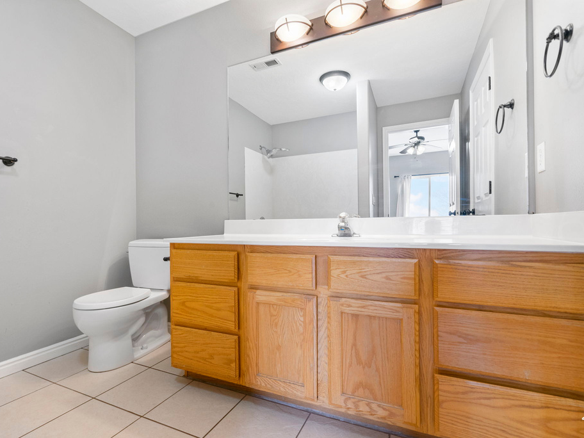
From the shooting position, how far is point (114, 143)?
2264 mm

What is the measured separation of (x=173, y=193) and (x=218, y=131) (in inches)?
24.7

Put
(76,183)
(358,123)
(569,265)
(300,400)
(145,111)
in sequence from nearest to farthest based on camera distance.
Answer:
(569,265) → (300,400) → (358,123) → (76,183) → (145,111)

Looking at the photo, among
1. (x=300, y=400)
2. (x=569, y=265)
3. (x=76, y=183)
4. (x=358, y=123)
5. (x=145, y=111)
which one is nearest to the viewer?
(x=569, y=265)

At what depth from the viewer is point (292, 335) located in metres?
1.26

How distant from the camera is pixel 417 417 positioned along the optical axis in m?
1.08

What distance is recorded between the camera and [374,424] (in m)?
1.24

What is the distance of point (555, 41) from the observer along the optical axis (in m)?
1.13

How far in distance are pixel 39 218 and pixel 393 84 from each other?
90.8 inches

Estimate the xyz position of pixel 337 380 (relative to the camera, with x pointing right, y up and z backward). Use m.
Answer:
(0.19, -0.66, -1.18)

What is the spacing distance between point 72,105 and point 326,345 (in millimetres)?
2292

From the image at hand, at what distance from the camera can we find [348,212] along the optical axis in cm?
169

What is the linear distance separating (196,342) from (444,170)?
1.56 meters

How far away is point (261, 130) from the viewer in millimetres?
1937

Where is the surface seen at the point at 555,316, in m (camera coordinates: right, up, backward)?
(0.82, -0.31, -0.93)

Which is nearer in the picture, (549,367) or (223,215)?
(549,367)

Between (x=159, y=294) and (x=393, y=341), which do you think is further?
(x=159, y=294)

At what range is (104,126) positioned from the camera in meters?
2.19

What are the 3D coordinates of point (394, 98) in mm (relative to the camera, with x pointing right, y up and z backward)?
(564, 666, -1605)

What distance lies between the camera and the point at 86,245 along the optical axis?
2.06 metres

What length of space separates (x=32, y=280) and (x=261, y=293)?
5.08 ft

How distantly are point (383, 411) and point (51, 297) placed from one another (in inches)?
82.3

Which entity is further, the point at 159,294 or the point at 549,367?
the point at 159,294
